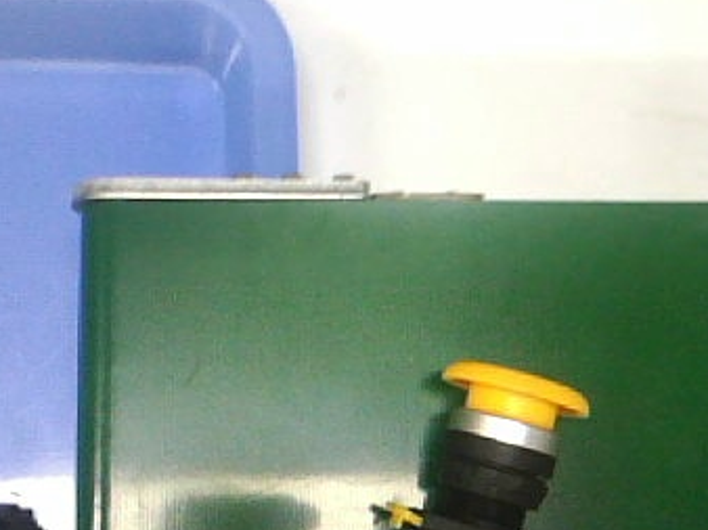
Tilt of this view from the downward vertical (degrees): 12°
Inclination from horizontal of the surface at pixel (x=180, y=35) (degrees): 69°
